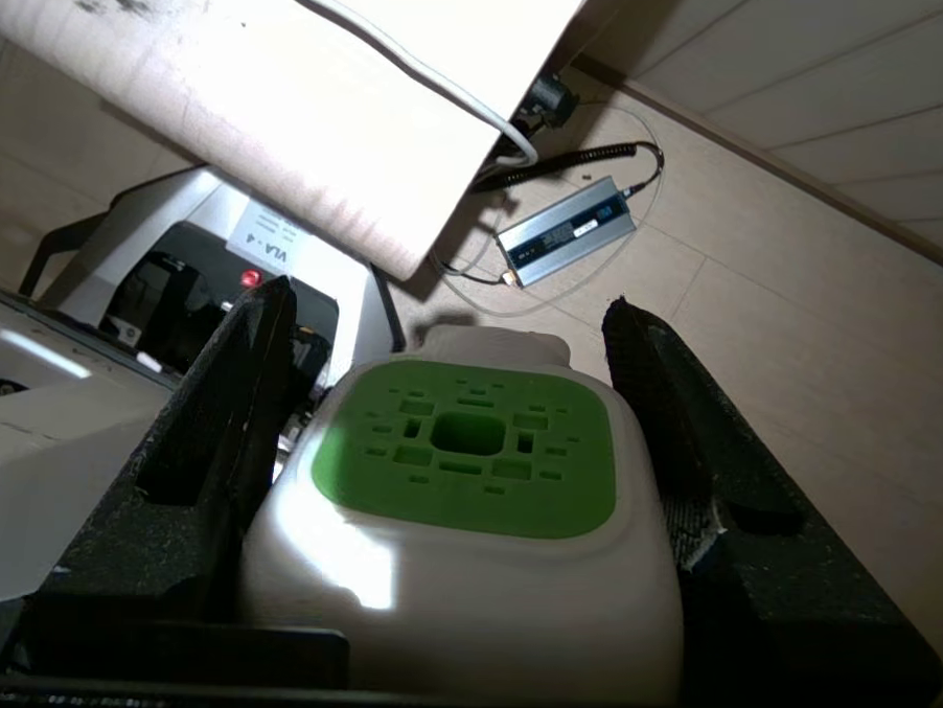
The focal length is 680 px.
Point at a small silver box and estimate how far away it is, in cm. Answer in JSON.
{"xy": [565, 229], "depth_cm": 111.6}
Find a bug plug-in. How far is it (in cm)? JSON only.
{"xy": [466, 514], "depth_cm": 8.3}
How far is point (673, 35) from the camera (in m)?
0.845
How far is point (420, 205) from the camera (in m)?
0.427
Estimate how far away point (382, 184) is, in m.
0.426
